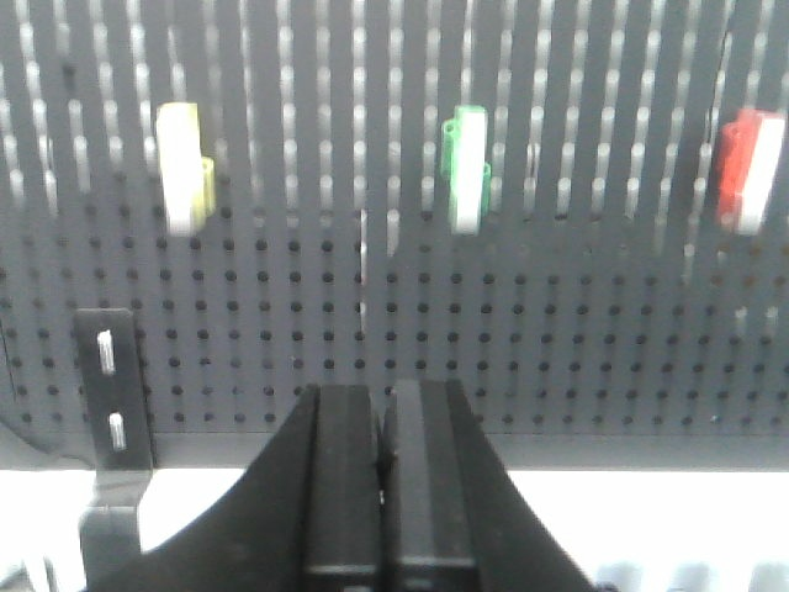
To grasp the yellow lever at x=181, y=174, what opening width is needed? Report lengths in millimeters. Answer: ~25 mm
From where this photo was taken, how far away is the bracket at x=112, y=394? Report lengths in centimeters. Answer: ~31.8 cm
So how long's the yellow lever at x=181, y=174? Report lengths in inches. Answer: ~2.5 in
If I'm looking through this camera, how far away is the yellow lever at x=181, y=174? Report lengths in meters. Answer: ~0.268 m
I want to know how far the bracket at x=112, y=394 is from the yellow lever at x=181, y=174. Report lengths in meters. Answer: ~0.128 m
